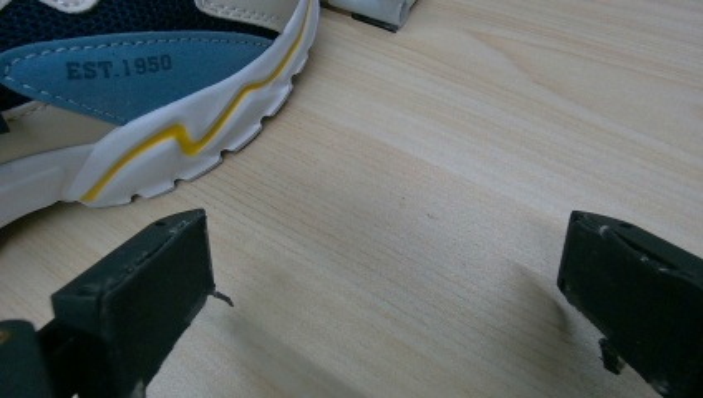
Prompt: the depth at pixel <478, 315>? Give it in cm. Format: JSON
Response: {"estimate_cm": 9.9}

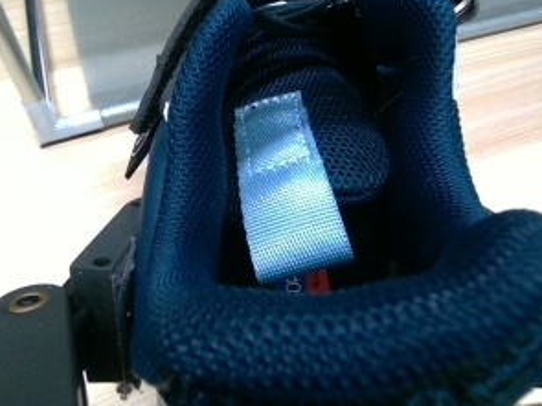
Prompt: the depth at pixel <151, 43>? Give it in cm. Format: JSON
Response: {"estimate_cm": 27.8}

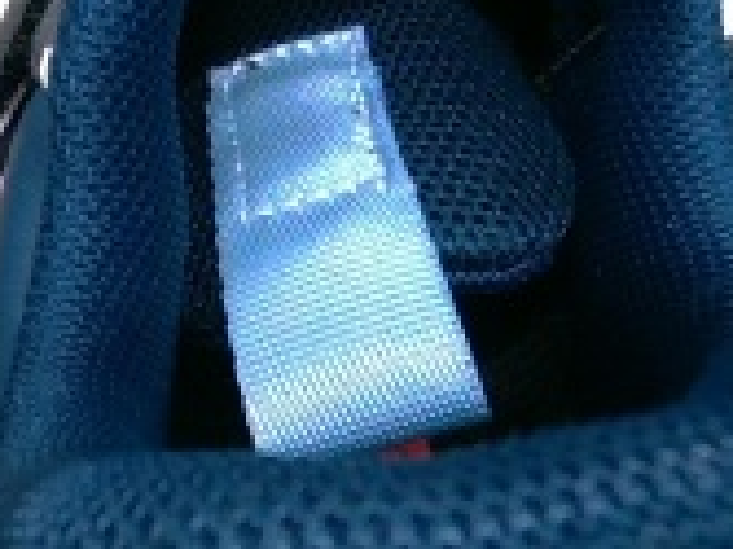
Prompt: the depth at pixel <726, 182>? Give it in cm. Format: JSON
Response: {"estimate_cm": 8.4}

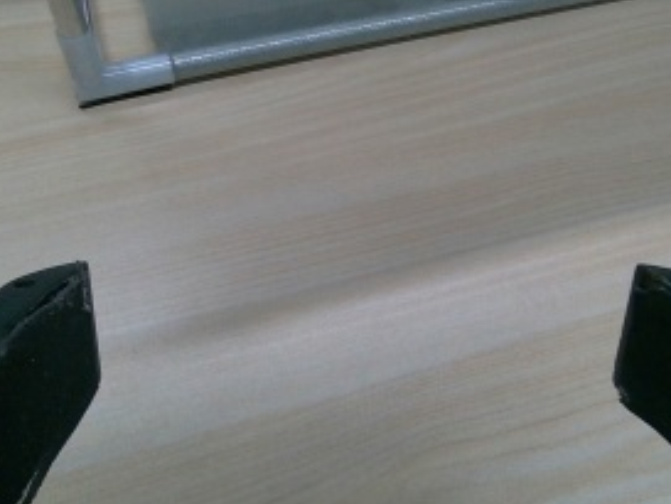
Prompt: the depth at pixel <43, 500>? Give it in cm. Format: JSON
Response: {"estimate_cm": 12.4}

